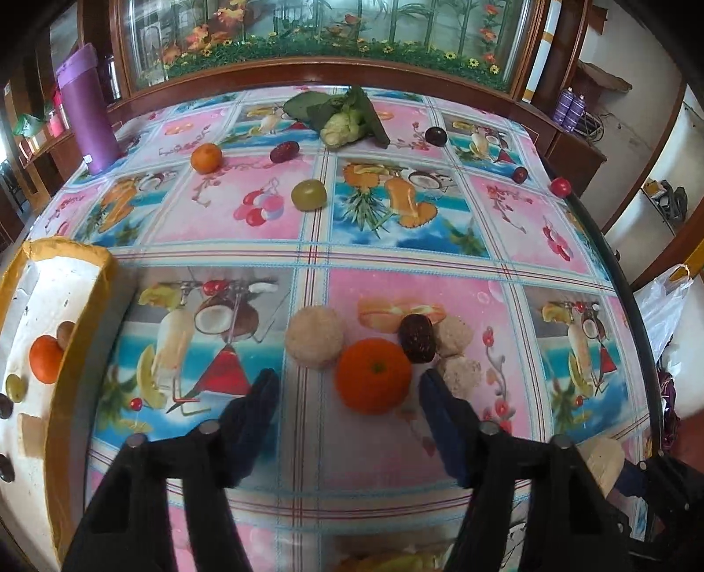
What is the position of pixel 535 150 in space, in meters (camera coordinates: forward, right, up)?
(0.309, 0.307, 0.249)

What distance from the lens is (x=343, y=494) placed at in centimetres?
10.4

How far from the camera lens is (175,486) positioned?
94 mm

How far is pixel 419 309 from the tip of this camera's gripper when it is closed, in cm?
6.1

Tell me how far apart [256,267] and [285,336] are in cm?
5.9

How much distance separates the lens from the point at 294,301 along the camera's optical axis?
0.154 meters

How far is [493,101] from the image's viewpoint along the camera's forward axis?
0.803 m

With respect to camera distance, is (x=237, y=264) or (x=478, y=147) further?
(x=478, y=147)

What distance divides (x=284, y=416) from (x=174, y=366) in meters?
0.070

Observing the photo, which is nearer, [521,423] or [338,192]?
[521,423]

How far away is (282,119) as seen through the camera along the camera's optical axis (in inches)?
11.36

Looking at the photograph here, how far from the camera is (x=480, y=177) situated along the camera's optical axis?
0.255 meters

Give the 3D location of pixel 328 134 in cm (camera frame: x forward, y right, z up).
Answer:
(23.0, -1.9, 16.7)

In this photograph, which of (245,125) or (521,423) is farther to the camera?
(245,125)

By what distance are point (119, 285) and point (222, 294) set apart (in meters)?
0.073

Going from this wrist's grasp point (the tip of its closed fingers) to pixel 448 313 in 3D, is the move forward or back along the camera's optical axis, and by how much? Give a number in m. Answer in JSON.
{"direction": "forward", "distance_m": 0.029}

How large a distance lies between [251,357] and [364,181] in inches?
6.86

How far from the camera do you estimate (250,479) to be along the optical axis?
104 mm

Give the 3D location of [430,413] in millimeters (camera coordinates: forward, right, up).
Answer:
(96, 32, -43)

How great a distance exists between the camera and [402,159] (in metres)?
0.253

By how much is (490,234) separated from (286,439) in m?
0.216

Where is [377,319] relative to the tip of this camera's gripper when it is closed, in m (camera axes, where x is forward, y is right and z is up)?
(0.023, 0.017, 0.026)

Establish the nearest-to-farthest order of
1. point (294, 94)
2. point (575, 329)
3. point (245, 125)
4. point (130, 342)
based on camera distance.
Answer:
1. point (130, 342)
2. point (575, 329)
3. point (245, 125)
4. point (294, 94)

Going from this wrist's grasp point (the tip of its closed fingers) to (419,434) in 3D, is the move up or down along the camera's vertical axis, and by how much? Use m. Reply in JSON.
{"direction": "down", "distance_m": 0.032}

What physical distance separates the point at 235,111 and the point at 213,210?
23.3 cm

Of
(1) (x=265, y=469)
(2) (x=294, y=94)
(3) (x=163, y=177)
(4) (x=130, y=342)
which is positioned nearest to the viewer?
(1) (x=265, y=469)

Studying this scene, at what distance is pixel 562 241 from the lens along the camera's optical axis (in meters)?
0.218
